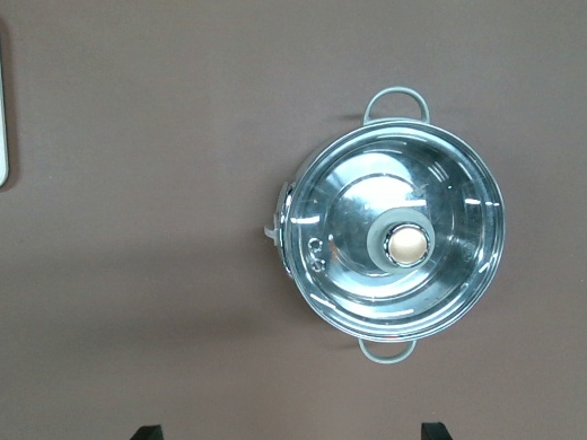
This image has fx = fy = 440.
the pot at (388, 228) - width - 24.3 centimeters
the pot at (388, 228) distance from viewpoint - 43.4 centimeters
